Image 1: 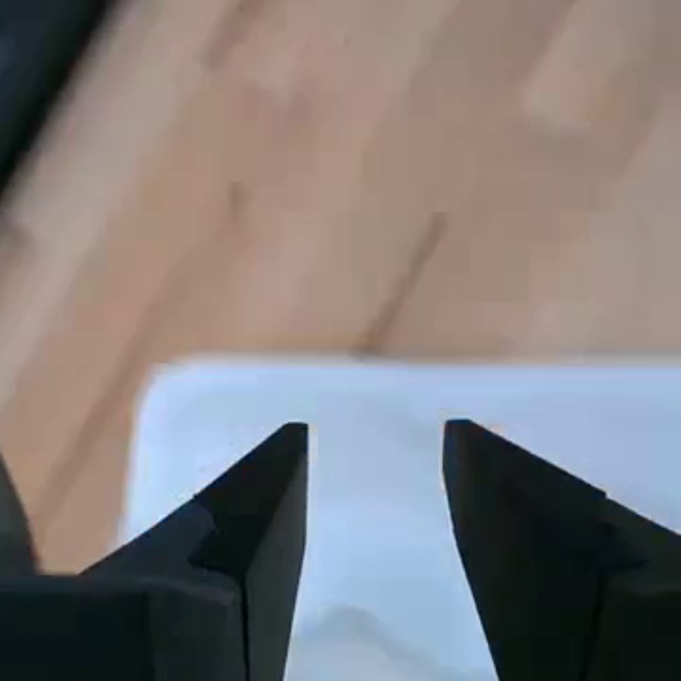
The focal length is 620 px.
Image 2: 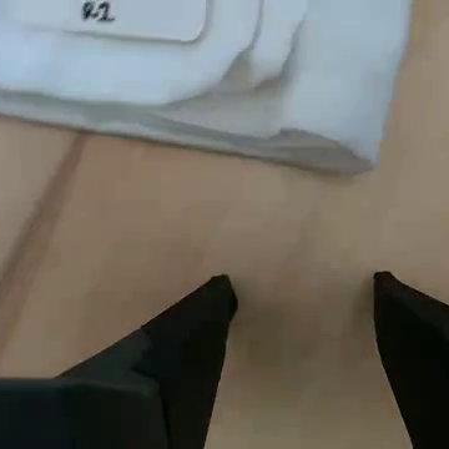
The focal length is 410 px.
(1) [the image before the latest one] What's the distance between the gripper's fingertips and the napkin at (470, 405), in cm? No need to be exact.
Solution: ~11 cm
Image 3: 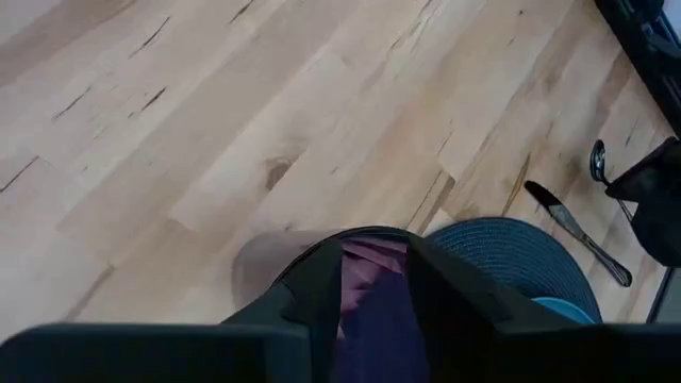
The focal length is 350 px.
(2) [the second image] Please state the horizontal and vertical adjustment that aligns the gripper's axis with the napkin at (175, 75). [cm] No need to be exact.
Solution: 3 cm to the left / 6 cm up
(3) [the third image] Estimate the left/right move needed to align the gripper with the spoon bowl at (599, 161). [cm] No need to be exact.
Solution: 31 cm to the right
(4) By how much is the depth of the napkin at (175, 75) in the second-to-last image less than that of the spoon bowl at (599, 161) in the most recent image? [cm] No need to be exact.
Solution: 33 cm
